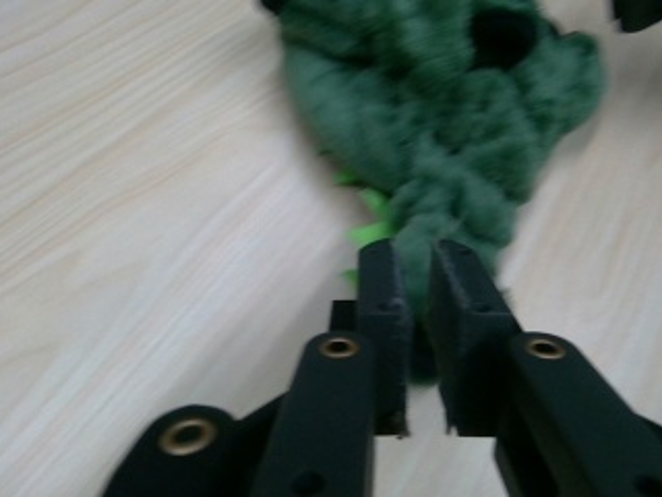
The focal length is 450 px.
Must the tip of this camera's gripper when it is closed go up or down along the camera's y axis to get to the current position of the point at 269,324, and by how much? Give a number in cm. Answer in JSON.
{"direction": "down", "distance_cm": 2.2}

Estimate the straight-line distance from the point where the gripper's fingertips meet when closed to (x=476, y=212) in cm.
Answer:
7.6

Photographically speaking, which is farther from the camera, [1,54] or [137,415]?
[1,54]

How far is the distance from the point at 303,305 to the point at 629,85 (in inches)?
10.17

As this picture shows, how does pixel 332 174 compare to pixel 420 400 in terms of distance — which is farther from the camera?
pixel 332 174

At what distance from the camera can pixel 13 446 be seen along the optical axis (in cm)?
15.3

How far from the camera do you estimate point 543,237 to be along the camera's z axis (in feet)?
0.69

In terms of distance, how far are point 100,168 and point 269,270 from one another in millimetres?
88

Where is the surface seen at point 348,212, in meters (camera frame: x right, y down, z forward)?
(0.008, -0.017, 0.206)

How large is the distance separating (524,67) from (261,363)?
17.6 centimetres

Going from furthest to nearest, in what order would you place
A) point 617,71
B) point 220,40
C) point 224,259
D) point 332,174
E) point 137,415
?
point 617,71
point 220,40
point 332,174
point 224,259
point 137,415

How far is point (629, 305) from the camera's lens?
0.20 m

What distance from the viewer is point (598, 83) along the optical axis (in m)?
0.22

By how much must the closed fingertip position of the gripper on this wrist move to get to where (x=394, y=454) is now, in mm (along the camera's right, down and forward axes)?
(2, 67, 48)

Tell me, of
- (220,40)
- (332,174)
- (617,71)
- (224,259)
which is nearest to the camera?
(224,259)

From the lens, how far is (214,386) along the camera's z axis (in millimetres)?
166

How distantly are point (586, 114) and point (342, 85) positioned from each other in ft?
0.43

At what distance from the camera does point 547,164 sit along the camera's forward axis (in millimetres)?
233

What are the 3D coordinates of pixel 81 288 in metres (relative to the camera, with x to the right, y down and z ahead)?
(-0.093, 0.015, 0.178)

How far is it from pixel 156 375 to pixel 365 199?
0.369 feet

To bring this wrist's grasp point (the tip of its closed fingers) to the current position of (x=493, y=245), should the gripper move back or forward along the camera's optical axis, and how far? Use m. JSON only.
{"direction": "forward", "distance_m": 0.066}

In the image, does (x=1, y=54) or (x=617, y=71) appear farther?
(x=617, y=71)

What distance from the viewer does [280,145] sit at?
22.0 cm

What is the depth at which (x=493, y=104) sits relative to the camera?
0.628 ft

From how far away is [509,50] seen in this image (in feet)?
0.68

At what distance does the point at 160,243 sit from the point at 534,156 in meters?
0.16

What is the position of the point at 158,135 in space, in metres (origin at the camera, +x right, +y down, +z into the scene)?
(-0.079, -0.052, 0.216)
